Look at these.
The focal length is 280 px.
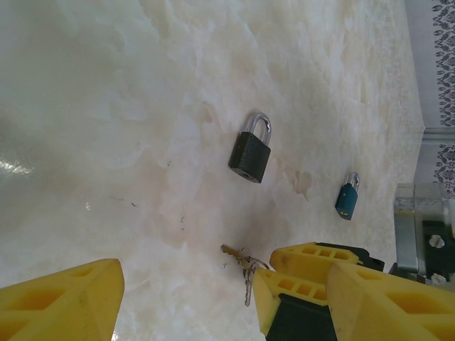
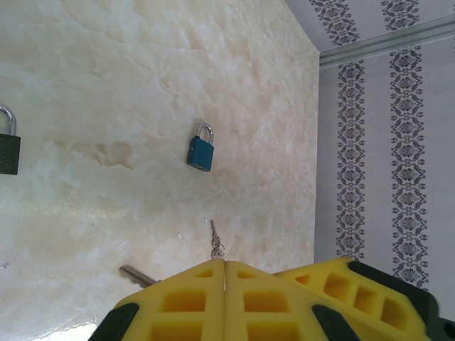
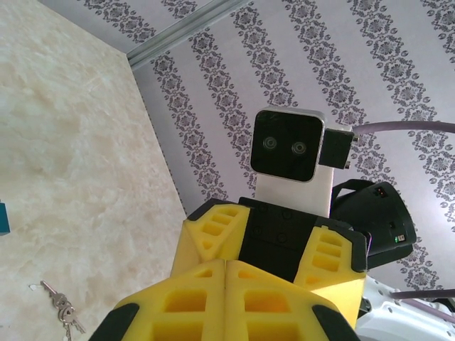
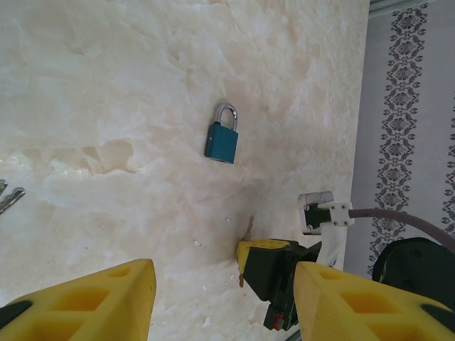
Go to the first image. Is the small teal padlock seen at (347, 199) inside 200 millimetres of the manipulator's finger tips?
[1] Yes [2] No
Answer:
2
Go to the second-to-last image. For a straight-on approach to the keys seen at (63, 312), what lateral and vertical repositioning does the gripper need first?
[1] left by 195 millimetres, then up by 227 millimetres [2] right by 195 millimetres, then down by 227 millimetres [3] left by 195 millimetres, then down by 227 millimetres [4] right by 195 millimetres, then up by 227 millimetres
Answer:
3
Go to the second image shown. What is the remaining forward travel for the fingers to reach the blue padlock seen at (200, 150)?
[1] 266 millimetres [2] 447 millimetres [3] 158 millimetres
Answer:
1
